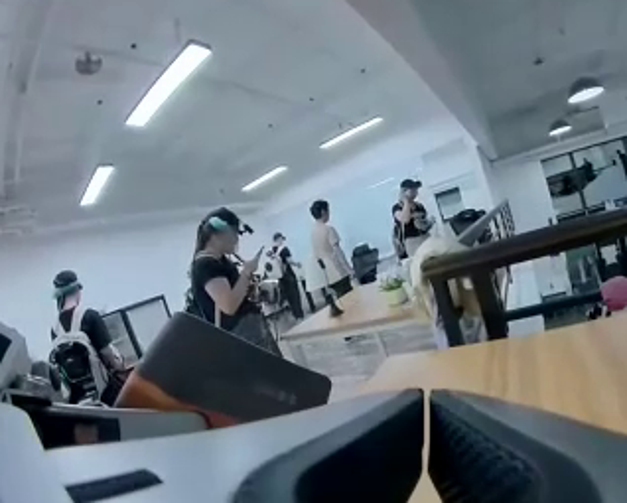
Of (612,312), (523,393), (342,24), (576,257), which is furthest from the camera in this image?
(576,257)

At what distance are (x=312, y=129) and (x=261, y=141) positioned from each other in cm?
99.1

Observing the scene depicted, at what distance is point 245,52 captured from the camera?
3.267 metres

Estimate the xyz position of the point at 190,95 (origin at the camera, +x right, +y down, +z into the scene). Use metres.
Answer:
(-1.735, -1.987, 3.829)

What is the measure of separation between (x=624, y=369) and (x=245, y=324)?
5.113 feet

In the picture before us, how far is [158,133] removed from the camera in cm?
446.7

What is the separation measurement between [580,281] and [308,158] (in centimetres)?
653.7

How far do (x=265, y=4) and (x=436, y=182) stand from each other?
3859mm

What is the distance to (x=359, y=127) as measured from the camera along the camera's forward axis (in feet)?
15.221

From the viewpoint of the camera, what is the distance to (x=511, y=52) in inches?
126.20

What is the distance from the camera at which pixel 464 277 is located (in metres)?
0.827

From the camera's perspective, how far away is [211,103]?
4137 millimetres

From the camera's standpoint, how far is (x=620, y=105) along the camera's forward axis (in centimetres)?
329.7

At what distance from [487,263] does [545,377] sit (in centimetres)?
39.4

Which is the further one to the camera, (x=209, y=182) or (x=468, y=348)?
(x=209, y=182)

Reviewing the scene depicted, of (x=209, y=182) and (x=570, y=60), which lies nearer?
(x=570, y=60)

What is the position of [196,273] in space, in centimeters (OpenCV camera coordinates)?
(-60.3, 10.9, 159.1)

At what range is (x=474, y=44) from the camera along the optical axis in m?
3.116

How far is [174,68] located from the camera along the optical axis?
2.117 metres

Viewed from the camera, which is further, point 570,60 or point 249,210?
point 249,210

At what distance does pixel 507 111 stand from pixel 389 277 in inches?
228.05

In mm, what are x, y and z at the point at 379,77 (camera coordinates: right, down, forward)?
(896, -2798, 4304)

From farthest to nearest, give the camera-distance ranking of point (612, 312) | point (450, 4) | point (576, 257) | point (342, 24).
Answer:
1. point (576, 257)
2. point (342, 24)
3. point (450, 4)
4. point (612, 312)
